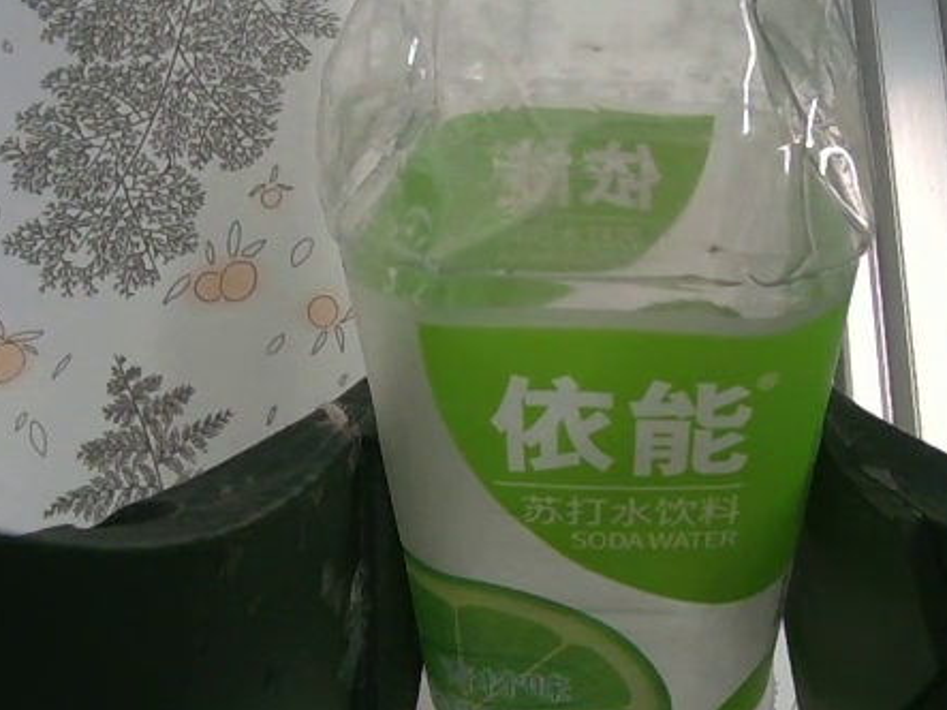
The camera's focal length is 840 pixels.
At what distance from the camera does the green label at (653,452) appear in cm? Tell me briefly.
Somewhere near 8.4cm.

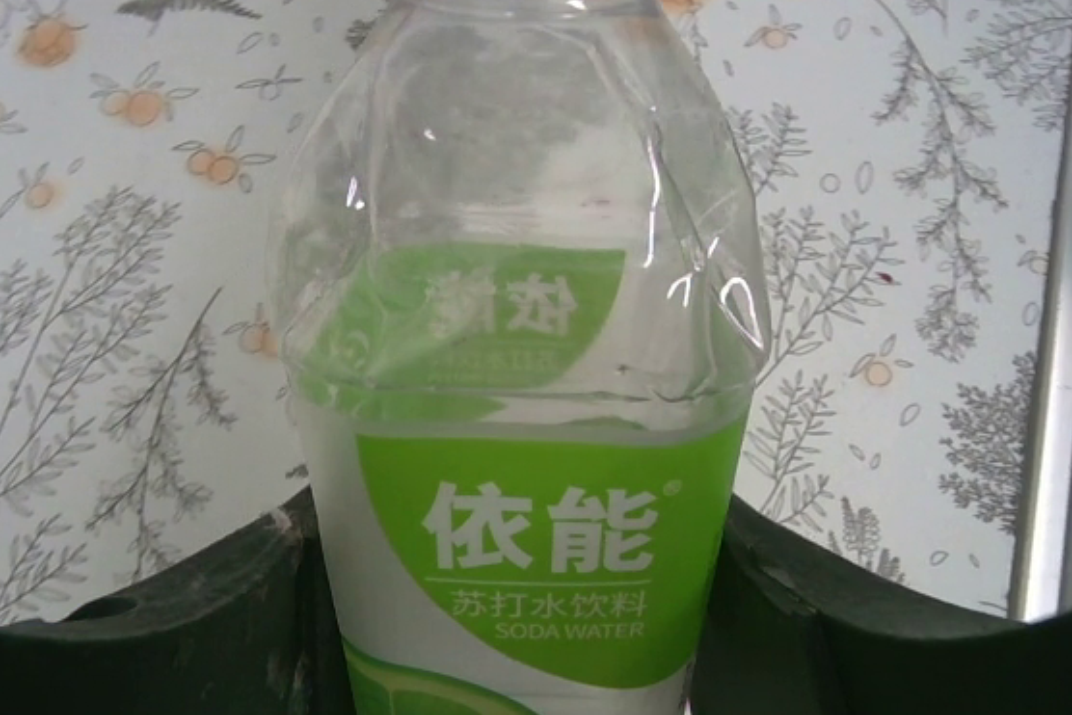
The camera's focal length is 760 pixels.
At what distance from the camera does the green label at (569,554) appear in cm? Tell me briefly.
Somewhere near 8.5cm.

